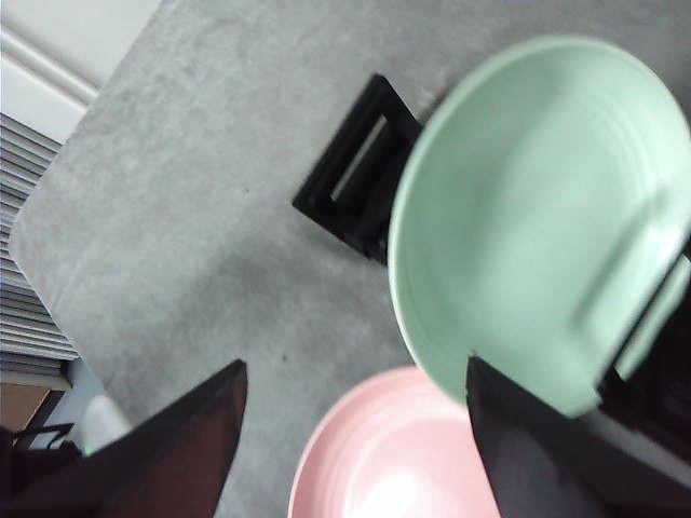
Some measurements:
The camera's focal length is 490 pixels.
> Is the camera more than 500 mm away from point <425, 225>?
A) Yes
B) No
B)
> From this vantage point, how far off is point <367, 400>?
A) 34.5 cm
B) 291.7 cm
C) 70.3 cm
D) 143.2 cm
A)
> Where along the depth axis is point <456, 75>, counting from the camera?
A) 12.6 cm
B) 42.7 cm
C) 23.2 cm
B)
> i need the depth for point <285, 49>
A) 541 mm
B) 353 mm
A)
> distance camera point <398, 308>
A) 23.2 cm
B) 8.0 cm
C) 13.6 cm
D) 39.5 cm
A)
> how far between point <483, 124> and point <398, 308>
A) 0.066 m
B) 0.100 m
B)
